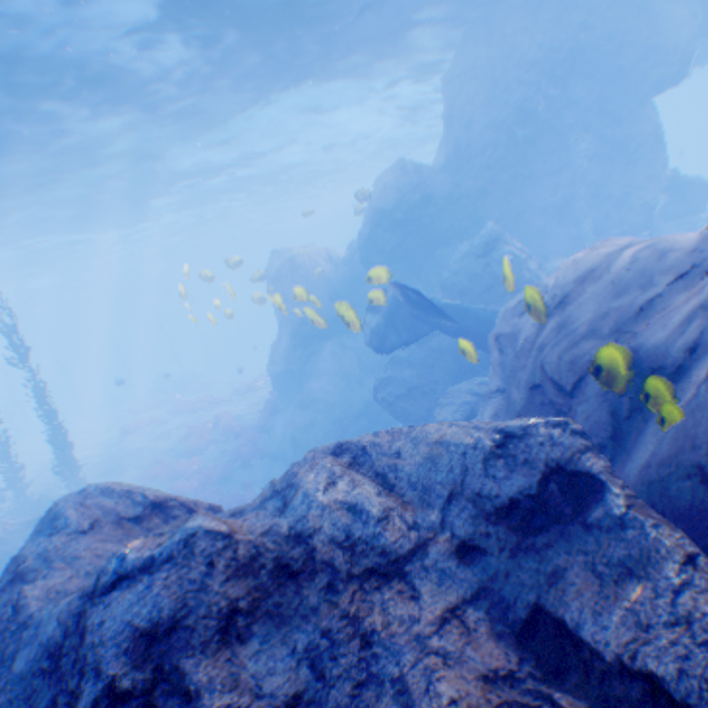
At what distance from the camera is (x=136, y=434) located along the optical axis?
34.0m

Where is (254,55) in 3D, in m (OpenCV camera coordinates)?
(-3.30, -9.91, 21.71)

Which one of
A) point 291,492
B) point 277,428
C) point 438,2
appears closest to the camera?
point 291,492

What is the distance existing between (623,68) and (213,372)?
4211 cm

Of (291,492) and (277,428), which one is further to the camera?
(277,428)

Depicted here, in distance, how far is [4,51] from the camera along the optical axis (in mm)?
16685

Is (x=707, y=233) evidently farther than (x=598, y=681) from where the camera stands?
Yes

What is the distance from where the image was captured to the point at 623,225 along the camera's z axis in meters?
24.0

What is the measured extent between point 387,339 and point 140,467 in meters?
16.7

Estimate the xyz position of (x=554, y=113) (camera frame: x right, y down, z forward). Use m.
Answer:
(7.61, -9.00, 23.95)

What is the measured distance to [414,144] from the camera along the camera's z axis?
157ft

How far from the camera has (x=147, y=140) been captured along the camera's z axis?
1083 inches

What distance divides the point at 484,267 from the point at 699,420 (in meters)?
15.1

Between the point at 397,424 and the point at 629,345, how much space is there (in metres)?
17.5

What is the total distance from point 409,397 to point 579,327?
11370 mm

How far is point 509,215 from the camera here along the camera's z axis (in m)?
24.4

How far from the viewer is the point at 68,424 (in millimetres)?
49550

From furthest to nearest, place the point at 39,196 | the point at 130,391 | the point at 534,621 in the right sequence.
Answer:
the point at 130,391
the point at 39,196
the point at 534,621

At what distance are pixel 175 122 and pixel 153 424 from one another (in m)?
16.9

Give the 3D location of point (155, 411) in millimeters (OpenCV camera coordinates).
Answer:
(-13168, 3962, 41547)

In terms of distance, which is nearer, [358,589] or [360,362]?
[358,589]

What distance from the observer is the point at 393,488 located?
447 centimetres

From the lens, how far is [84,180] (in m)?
30.9
